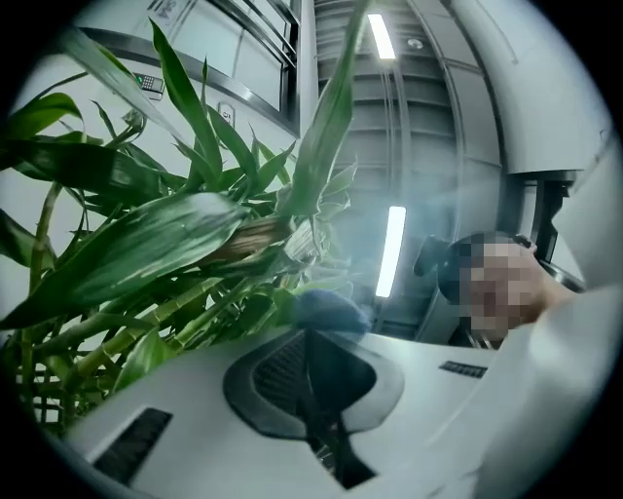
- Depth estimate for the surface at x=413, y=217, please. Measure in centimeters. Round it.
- 175 centimeters.
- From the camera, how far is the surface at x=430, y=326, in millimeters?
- 1716 millimeters.
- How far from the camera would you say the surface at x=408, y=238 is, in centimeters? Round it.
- 185 centimeters.
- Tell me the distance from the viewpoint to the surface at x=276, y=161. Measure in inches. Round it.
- 10 inches.
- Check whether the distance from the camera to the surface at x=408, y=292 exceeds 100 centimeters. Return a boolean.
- True
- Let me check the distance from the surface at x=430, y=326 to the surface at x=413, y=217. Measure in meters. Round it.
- 1.66 meters.
